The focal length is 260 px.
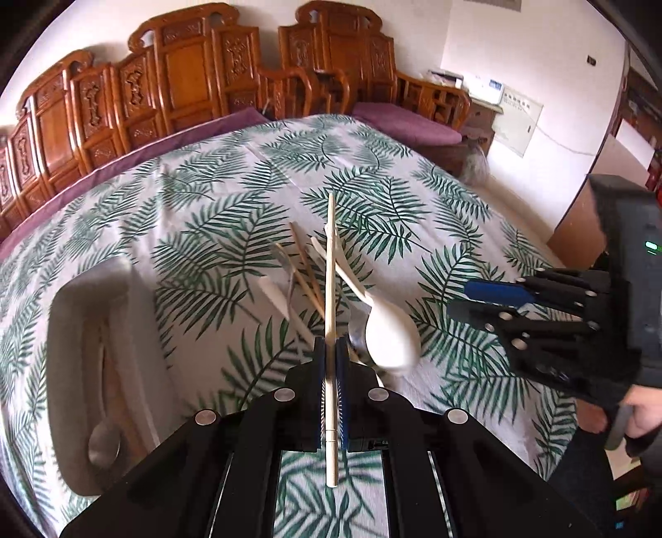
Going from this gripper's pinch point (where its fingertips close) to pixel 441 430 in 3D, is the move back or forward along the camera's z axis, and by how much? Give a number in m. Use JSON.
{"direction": "back", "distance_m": 0.067}

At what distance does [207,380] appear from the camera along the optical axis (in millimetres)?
177

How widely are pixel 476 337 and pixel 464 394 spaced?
61 mm

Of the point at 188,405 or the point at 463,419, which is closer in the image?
the point at 463,419

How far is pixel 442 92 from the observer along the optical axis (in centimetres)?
92.7

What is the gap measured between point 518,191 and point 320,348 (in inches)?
72.55

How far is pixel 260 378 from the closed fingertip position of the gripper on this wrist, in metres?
0.087

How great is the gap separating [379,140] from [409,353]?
482mm

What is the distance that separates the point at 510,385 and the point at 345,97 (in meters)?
0.814

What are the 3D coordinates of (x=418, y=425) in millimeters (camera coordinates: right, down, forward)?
(25, 42, 63)

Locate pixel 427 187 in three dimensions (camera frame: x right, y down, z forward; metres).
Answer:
(0.158, -0.155, 0.379)

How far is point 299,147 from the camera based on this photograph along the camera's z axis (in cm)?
43.5

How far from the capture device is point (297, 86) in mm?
651

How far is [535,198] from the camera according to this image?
119.8cm

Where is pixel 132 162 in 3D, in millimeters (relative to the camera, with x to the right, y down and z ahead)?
(-743, -448, 655)

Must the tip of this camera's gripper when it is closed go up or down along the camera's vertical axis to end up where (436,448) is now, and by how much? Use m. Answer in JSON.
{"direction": "down", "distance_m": 0.017}

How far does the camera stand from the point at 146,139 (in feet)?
2.530

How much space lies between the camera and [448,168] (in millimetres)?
1038

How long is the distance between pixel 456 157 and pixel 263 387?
126.2 centimetres

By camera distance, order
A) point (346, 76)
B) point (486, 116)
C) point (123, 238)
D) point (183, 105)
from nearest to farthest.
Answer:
1. point (123, 238)
2. point (346, 76)
3. point (183, 105)
4. point (486, 116)

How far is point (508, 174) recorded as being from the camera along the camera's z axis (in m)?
1.303

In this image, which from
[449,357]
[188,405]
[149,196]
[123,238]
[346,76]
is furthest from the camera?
[346,76]

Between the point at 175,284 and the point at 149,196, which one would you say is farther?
the point at 149,196

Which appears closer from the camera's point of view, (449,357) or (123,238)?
(449,357)

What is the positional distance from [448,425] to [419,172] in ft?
1.453

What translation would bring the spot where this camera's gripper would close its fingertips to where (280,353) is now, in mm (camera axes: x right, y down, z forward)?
(-41, 24, 68)

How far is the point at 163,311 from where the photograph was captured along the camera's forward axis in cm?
21.0
